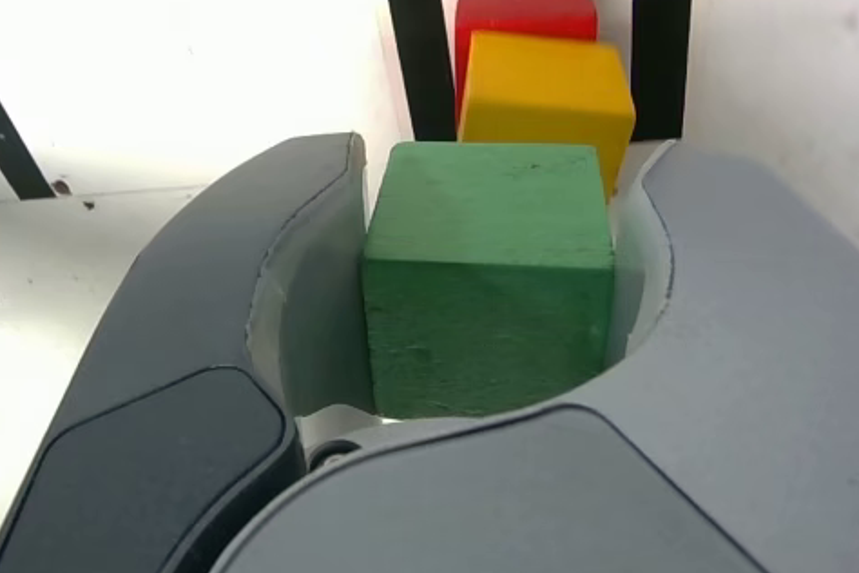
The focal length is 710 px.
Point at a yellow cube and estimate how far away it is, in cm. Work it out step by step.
Pixel: (535, 87)
Edge pixels: (468, 76), (631, 129)
Apparent size = sqrt((631 - 468)**2 + (129 - 76)**2) = 171 px
Actual size ~ 4.1 cm
Distance from the camera = focal length * actual size / apparent size = 710 * 4.1 / 171 = 17.0 cm
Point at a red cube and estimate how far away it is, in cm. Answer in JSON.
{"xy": [515, 0], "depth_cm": 20.8}
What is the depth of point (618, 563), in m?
0.051
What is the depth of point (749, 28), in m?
0.227
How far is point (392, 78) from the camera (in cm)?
25.9
